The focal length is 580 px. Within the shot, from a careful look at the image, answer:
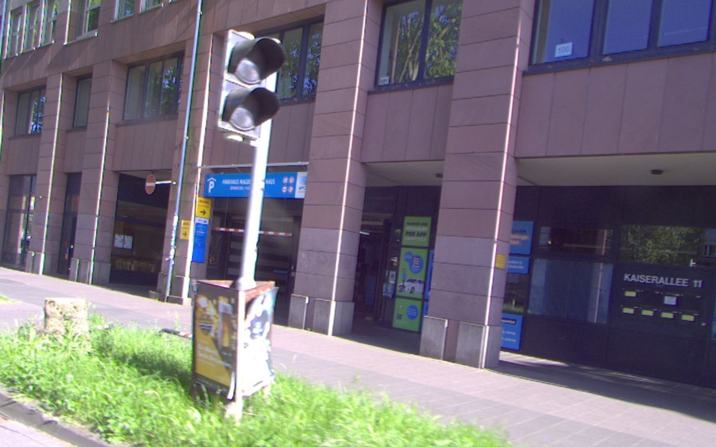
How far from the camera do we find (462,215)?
10757 millimetres

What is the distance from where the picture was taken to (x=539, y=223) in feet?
42.2

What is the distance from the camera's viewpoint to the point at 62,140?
23.1m

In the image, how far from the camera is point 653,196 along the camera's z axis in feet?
37.2

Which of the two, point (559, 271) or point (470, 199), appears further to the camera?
point (559, 271)

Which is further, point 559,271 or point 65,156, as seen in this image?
point 65,156

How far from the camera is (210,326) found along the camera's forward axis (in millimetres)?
4862

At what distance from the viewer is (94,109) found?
21.1 metres

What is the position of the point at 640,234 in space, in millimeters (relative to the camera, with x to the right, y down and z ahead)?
(5815, 204, 11609)

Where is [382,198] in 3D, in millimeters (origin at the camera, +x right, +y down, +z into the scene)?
(680, -644, 16083)

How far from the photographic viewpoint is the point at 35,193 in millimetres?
23452

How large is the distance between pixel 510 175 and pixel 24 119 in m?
24.5

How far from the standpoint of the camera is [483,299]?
10192mm

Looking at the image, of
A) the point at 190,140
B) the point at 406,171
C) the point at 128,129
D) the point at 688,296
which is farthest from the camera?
the point at 128,129

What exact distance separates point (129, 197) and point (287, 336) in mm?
11682

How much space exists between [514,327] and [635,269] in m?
2.92

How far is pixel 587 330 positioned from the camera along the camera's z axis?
11784 millimetres

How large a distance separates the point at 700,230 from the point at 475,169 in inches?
191

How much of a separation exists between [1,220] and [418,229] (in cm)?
2063

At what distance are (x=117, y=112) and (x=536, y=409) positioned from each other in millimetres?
18143

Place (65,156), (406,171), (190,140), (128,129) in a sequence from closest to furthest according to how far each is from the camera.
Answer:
(406,171) < (190,140) < (128,129) < (65,156)

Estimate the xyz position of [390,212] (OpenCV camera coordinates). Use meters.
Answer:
(0.91, -0.27, 15.76)

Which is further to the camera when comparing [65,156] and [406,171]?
[65,156]
